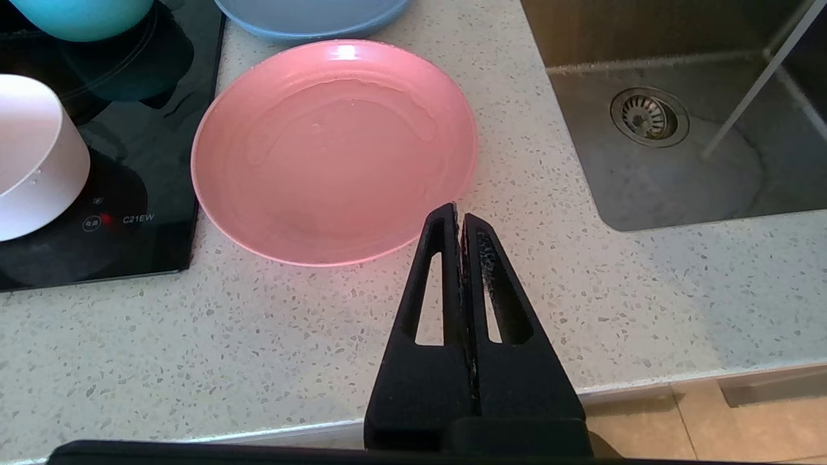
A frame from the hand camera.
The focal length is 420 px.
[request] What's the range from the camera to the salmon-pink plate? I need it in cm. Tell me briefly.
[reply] Roughly 33.5cm from the viewpoint.
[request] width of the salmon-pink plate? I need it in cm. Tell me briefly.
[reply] About 20.3cm, judging by the image.
